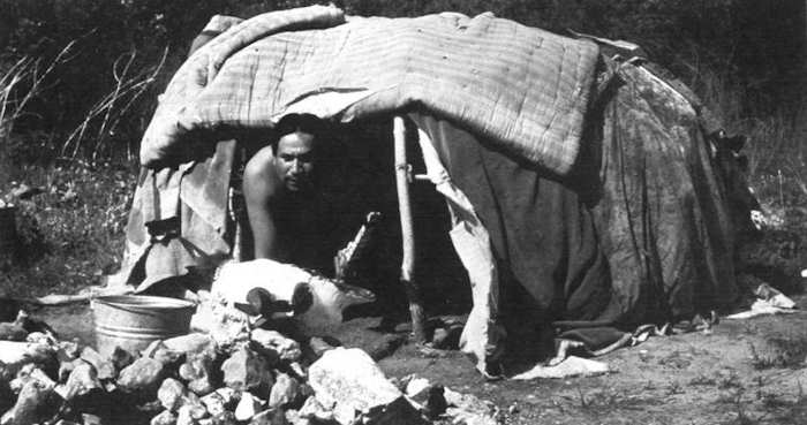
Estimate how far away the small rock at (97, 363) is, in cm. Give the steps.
Edge pixels: (84, 347), (112, 378)
True span ≈ 15.5 cm
Span in the image = sqrt((112 - 84)^2 + (378 - 347)^2) = 42 px
Focal length ≈ 1120 px
Depth = focal length * true span / span in the image = 1120 * 15.5 / 42 = 413.3 cm
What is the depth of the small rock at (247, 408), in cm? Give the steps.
Edge pixels: (250, 392), (239, 421)
True span ≈ 10.9 cm
Span in the image = sqrt((250 - 239)^2 + (421 - 392)^2) = 31 px
Depth = focal length * true span / span in the image = 1120 * 10.9 / 31 = 393.8 cm
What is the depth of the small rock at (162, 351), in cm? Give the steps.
Edge pixels: (147, 348), (182, 359)
True span ≈ 14.0 cm
Span in the image = sqrt((182 - 147)^2 + (359 - 348)^2) = 37 px
Depth = focal length * true span / span in the image = 1120 * 14.0 / 37 = 423.8 cm
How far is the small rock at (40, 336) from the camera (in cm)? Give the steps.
Edge pixels: (25, 337), (59, 341)
True span ≈ 13.3 cm
Span in the image = sqrt((59 - 25)^2 + (341 - 337)^2) = 34 px
Depth = focal length * true span / span in the image = 1120 * 13.3 / 34 = 438.1 cm
